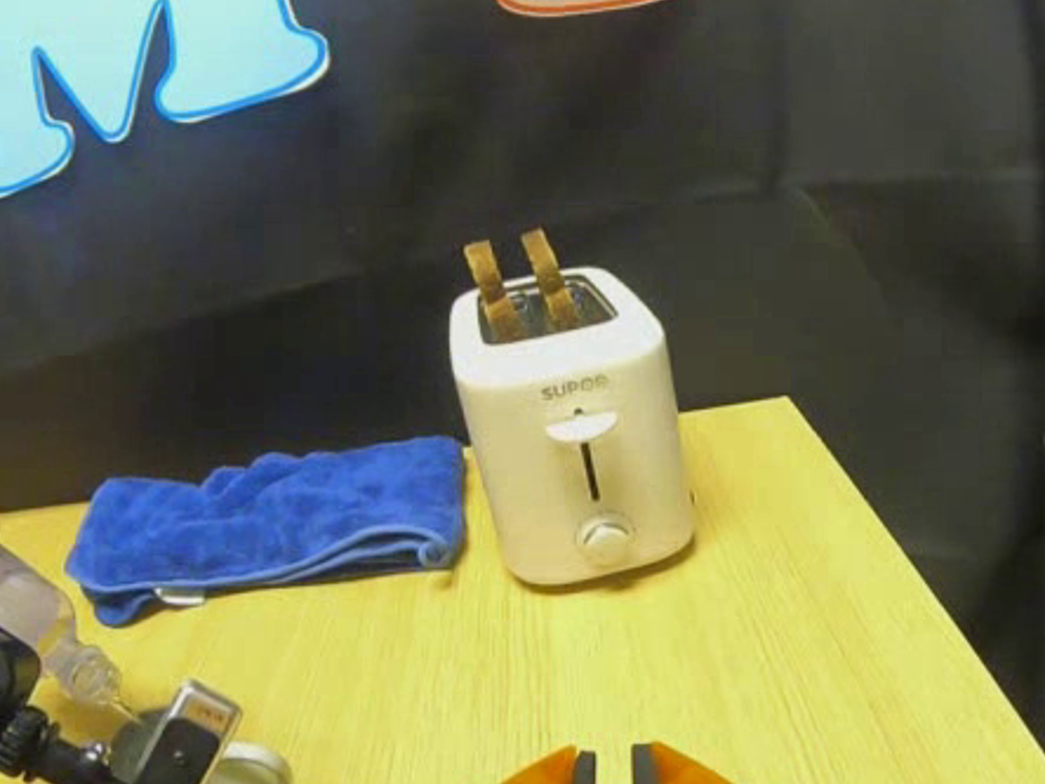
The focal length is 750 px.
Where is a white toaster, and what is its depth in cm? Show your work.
Location: (566, 392)
Opposite edges: (471, 438), (676, 405)
Apparent size = √((676 − 471)² + (438 − 405)²) = 208 px
Real size ≈ 11.4 cm
Depth = focal length × real size / apparent size = 750 × 11.4 / 208 = 41.1 cm
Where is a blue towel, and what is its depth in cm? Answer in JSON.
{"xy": [325, 514], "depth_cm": 50.9}
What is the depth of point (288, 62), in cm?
48.3
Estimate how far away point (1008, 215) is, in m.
0.489
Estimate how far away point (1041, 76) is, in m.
0.426
